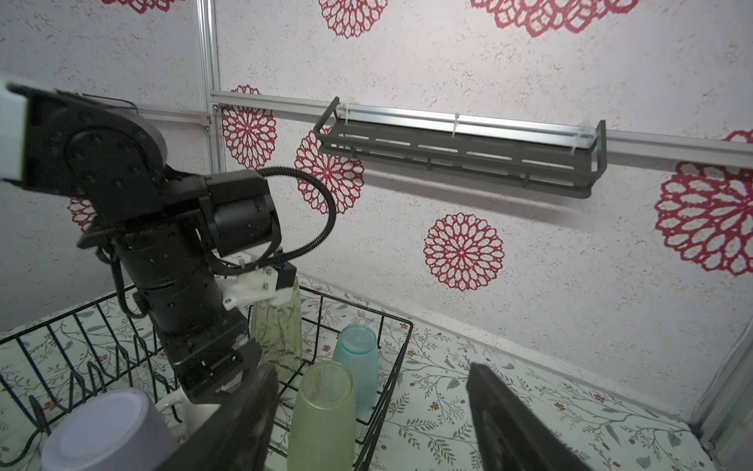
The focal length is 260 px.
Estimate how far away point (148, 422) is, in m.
0.217
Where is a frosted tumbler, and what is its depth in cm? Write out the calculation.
Location: (322, 424)
Edge pixels: (293, 415), (354, 418)
Size in the image = sqrt((354 - 293)^2 + (418 - 415)^2) = 61 px
Physical size ≈ 6.4 cm
Depth = focal length * physical size / size in the image = 260 * 6.4 / 61 = 27.3 cm
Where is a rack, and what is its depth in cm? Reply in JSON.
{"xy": [87, 352], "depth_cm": 44.3}
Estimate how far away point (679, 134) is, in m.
0.398
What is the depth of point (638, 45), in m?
0.393
